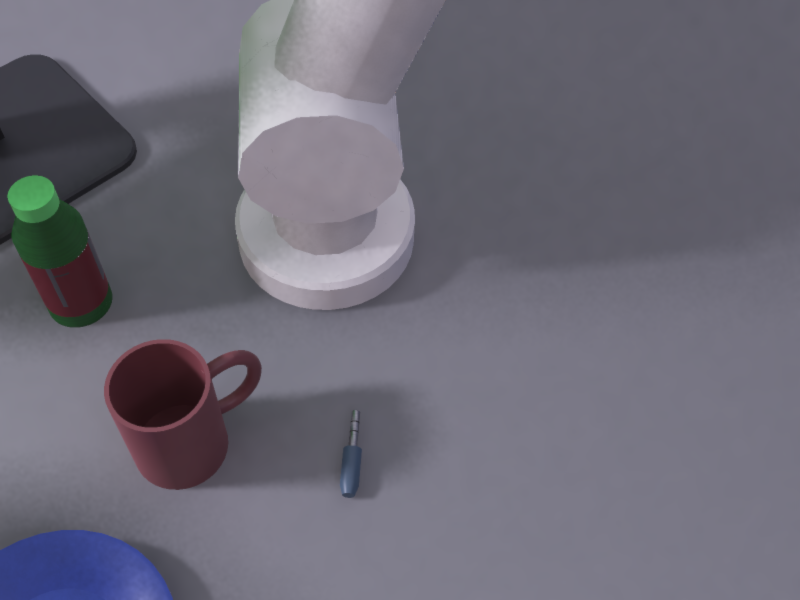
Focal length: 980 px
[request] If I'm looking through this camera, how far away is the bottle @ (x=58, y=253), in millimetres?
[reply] 670 mm
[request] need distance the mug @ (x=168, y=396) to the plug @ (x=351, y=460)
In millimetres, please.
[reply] 138 mm
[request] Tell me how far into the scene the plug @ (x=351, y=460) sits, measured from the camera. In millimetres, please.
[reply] 676 mm
